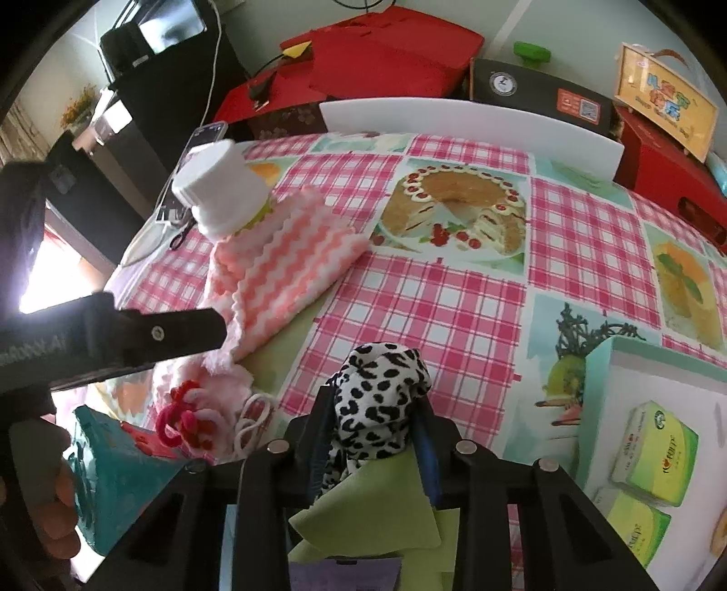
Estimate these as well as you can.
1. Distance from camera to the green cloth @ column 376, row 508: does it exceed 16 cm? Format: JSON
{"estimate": false}
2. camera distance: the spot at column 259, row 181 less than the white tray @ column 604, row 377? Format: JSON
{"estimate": false}
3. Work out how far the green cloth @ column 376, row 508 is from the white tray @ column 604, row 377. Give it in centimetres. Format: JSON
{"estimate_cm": 12.0}
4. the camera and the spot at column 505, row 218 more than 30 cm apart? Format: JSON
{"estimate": false}
